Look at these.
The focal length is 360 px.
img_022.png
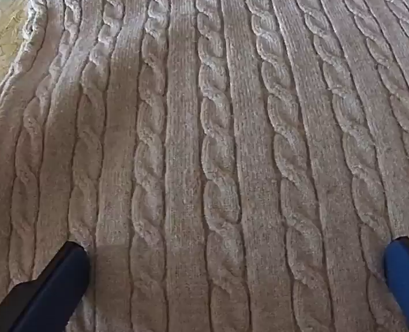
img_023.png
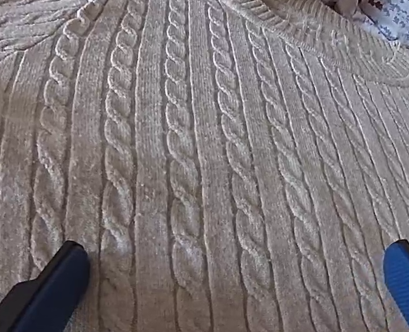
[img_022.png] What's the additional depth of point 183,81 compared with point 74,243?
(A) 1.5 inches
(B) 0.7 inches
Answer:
(A)
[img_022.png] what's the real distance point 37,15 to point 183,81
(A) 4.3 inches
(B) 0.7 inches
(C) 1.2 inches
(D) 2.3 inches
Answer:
(A)
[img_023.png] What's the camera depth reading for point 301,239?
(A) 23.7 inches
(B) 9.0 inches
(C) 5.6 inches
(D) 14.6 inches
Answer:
(C)
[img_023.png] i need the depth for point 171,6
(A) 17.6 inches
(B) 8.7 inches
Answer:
(B)
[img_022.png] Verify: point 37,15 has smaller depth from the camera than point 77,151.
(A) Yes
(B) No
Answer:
(B)
